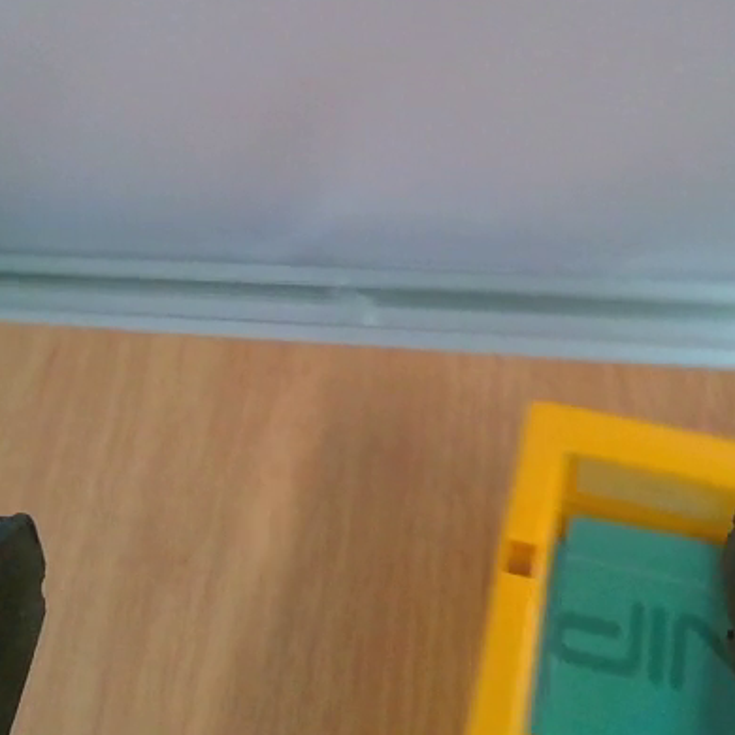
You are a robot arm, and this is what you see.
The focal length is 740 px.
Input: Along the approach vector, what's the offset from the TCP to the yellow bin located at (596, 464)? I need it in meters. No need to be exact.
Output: 0.06 meters.
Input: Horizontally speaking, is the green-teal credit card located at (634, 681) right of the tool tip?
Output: yes
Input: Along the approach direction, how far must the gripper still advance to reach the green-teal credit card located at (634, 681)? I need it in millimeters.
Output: Close to 65 millimeters.
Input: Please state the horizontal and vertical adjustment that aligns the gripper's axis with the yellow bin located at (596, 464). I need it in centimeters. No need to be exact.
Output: Shift 5 centimeters right and 3 centimeters down.
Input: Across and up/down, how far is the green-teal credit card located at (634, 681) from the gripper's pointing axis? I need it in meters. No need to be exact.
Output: It's 0.07 meters right and 0.11 meters down.
